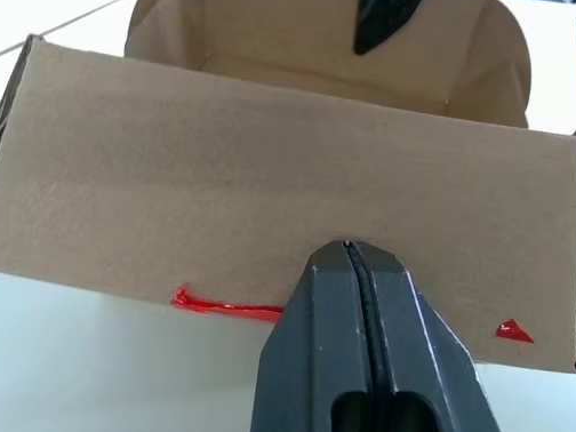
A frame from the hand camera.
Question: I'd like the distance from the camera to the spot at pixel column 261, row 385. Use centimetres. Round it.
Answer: Approx. 6 centimetres

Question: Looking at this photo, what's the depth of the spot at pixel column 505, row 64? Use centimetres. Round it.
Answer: Approx. 22 centimetres

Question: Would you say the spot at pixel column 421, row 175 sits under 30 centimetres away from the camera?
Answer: Yes

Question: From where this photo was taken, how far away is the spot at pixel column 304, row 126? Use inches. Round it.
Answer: Approx. 4 inches

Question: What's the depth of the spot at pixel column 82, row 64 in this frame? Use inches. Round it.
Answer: Approx. 5 inches

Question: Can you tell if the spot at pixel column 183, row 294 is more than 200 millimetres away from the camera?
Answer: No

